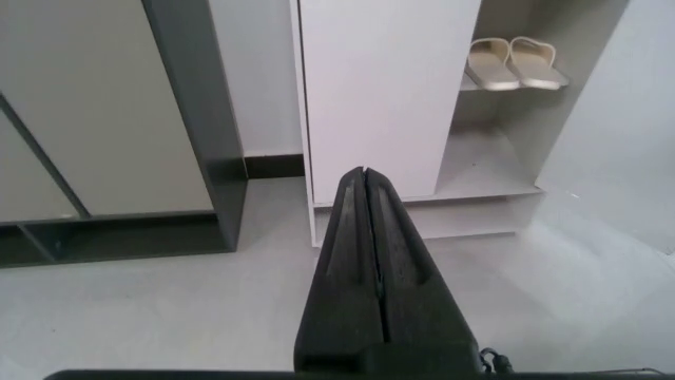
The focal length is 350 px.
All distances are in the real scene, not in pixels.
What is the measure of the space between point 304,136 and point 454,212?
38.0 cm

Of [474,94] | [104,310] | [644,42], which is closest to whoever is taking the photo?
[644,42]

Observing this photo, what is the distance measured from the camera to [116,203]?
61.0cm

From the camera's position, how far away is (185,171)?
57.7 cm

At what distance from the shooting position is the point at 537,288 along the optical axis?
67.8cm

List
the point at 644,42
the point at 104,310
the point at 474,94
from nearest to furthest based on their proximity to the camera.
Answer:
the point at 644,42, the point at 104,310, the point at 474,94

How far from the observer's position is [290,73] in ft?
2.421

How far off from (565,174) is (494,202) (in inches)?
6.18

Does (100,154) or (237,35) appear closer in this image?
(100,154)

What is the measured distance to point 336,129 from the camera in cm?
54.9

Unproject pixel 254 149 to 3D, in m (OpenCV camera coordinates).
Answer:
(-0.204, -0.115, 0.861)

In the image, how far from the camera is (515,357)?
584mm

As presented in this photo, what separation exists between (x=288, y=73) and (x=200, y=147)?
0.919 ft

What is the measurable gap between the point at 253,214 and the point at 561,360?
2.181 feet

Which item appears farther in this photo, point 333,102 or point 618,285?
point 618,285

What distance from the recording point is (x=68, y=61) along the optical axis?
44.5 centimetres

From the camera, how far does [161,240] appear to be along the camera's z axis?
716mm

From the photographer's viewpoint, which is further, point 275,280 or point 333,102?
point 275,280

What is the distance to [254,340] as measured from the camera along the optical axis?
60.8 centimetres

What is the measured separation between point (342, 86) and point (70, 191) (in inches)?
19.58

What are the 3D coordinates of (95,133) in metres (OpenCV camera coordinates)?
(-0.364, -0.093, 0.515)

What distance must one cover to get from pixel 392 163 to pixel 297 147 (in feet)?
1.093

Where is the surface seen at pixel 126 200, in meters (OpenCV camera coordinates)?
(-0.374, 0.009, 0.608)
